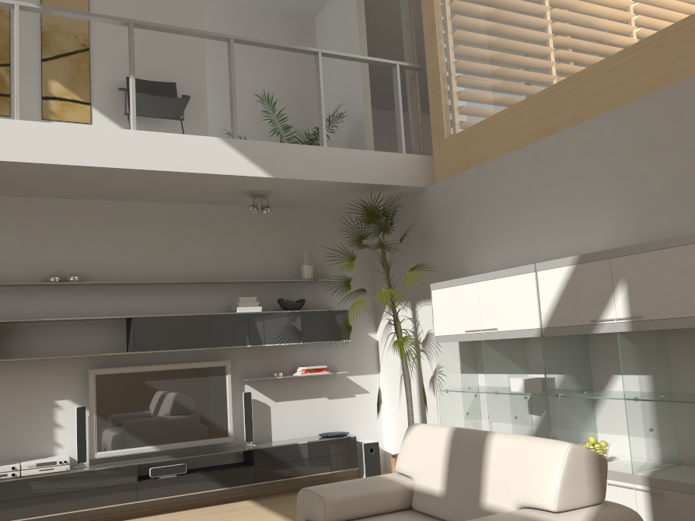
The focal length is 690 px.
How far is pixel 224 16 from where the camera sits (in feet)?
26.4

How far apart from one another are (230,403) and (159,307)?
3.53ft

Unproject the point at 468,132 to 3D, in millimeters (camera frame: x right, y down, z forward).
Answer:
(1038, -1098, 5936)

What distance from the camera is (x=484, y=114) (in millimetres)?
5748

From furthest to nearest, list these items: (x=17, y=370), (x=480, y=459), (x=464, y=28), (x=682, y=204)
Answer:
(x=464, y=28) > (x=17, y=370) > (x=682, y=204) > (x=480, y=459)

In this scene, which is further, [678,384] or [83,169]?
[83,169]

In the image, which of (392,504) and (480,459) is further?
(392,504)

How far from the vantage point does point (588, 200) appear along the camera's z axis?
4616 millimetres

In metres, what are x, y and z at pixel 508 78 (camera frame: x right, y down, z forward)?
(1.27, -1.44, 5.49)

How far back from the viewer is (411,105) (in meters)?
6.64

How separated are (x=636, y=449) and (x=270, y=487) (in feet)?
11.8

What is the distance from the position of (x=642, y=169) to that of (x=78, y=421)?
15.1 ft

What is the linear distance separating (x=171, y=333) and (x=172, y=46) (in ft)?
9.02

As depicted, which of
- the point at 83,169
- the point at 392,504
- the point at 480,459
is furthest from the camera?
the point at 83,169

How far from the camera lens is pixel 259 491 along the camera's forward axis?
6.31 m

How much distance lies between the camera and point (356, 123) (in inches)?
301

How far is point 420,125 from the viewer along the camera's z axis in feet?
21.7

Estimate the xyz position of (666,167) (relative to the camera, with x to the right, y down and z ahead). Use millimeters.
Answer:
(1885, -549, 4088)

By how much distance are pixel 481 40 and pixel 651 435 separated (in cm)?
345

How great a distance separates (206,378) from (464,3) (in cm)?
400

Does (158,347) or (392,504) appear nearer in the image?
(392,504)

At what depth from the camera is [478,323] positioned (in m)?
5.01

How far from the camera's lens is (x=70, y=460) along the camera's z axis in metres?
5.64
